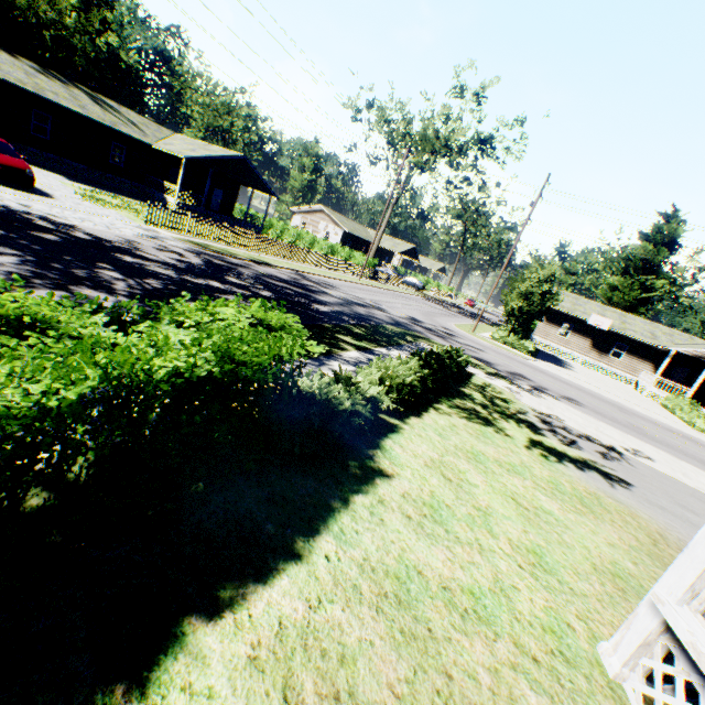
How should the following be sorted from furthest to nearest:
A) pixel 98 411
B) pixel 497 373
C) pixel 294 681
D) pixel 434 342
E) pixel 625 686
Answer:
1. pixel 434 342
2. pixel 497 373
3. pixel 625 686
4. pixel 294 681
5. pixel 98 411

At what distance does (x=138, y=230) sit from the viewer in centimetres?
1597

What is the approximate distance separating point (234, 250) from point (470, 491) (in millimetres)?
19665

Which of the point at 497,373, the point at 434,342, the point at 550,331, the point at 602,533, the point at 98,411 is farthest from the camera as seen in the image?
the point at 550,331

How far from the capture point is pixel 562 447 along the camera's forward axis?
9531mm

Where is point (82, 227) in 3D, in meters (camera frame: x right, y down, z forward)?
(-9.77, -4.52, 12.73)

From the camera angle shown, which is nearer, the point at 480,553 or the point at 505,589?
the point at 505,589

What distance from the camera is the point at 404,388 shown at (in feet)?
24.9

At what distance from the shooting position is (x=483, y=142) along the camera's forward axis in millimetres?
34906

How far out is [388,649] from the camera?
9.62 feet

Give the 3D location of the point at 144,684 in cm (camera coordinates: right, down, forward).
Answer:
(-129, 207, 220)

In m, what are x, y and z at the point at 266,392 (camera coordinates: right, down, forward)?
(-0.93, 0.43, 3.79)

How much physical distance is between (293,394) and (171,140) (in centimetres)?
3784

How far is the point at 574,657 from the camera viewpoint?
353cm

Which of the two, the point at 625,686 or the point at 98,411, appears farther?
the point at 625,686

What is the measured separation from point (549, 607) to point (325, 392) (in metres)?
3.72

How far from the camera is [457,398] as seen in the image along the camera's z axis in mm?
10242

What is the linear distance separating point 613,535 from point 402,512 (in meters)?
4.25

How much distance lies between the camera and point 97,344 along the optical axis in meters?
2.24

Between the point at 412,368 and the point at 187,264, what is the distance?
10017 millimetres

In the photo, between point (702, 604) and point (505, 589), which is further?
point (505, 589)

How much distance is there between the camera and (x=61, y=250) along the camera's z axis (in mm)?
9453

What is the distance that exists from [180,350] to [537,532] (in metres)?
5.61
